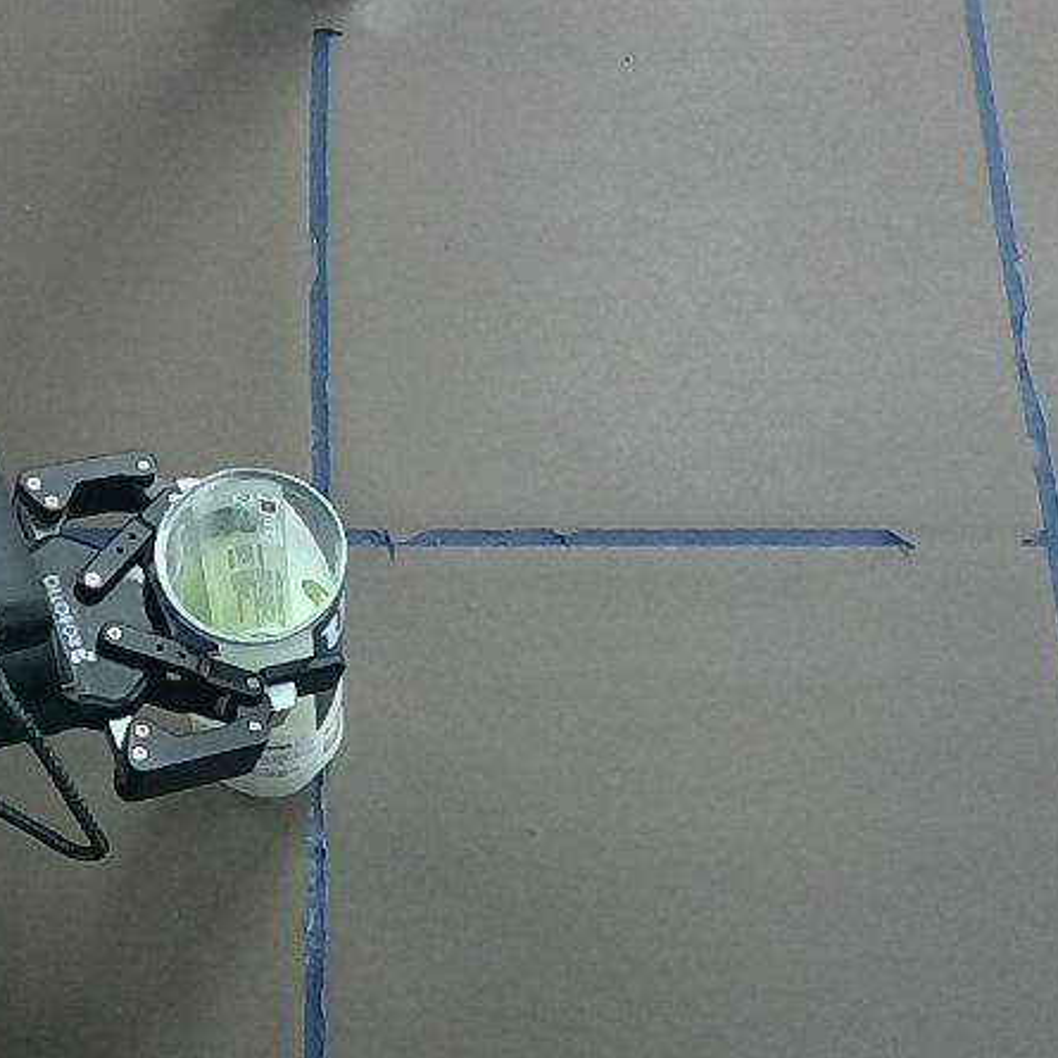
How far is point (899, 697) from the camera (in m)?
0.865
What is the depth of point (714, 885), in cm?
82.8
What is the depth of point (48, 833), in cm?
81.3
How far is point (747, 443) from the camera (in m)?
0.924
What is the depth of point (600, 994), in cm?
81.2
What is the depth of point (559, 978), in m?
0.814
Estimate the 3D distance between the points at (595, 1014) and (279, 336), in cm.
41.7
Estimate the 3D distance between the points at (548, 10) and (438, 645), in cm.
43.4
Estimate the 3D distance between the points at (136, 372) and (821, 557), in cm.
39.2
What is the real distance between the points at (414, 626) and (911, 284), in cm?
36.1
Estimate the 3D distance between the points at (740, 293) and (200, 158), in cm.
32.6
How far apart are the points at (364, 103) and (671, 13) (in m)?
0.204
